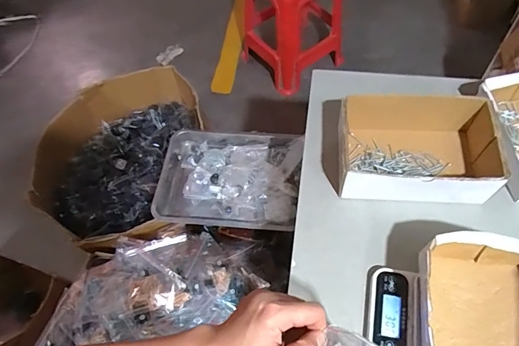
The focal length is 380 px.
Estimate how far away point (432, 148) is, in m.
0.632
